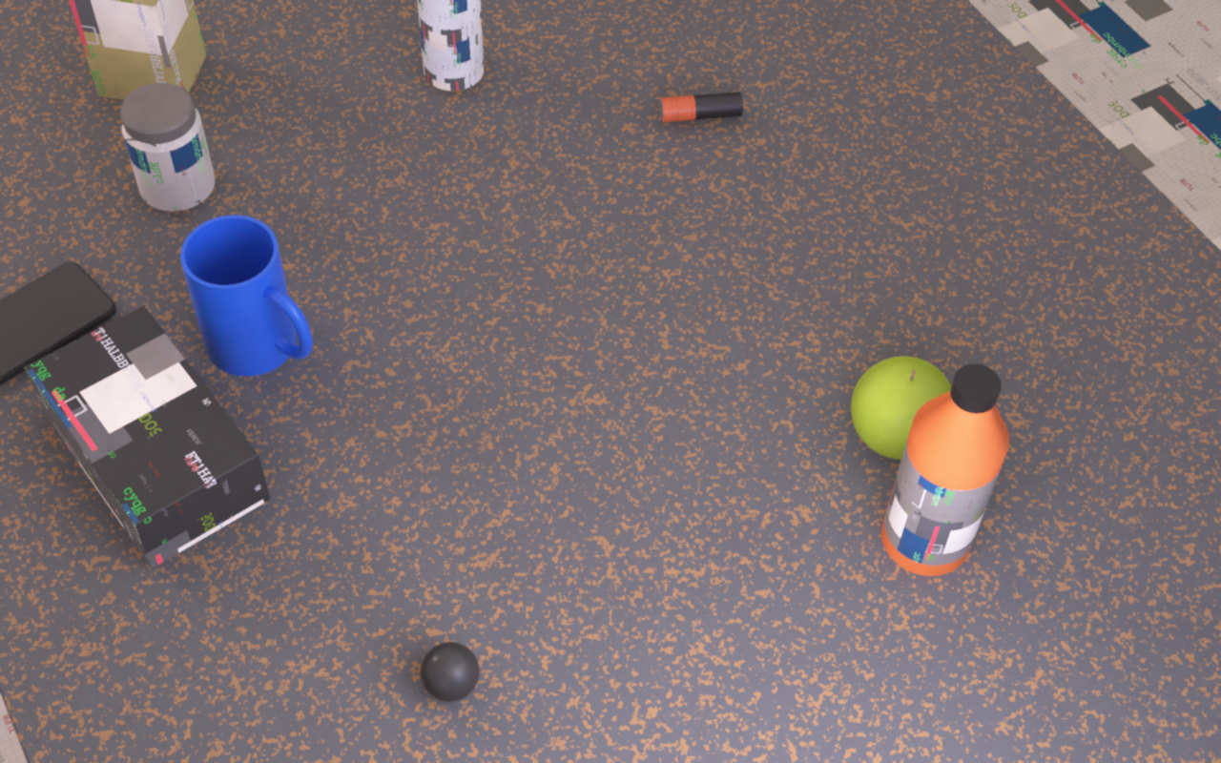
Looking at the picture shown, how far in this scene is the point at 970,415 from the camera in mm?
1080

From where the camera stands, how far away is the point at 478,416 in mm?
1280

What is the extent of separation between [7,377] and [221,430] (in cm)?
20.8

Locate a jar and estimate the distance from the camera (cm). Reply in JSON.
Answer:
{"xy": [167, 147], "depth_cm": 133.2}

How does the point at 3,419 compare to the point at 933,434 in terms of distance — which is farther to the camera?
the point at 3,419

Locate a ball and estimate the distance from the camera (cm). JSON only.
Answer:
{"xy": [449, 671], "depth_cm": 111.2}

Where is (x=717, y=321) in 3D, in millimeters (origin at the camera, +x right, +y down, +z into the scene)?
(85, -47, 1339)

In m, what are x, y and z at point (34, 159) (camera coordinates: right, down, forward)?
(-0.486, -0.187, 1.425)

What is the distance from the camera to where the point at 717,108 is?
1457 mm

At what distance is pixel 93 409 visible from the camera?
1203 mm

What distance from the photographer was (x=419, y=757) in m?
1.116

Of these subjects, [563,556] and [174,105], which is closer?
[563,556]

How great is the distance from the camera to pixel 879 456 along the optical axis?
1.266 metres

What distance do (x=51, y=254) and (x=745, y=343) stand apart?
56.4 cm

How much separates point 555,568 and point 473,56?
49.2 cm

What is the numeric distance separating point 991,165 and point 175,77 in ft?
2.299

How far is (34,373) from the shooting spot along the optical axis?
4.004ft

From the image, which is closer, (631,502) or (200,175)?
(631,502)

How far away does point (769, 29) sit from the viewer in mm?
1542
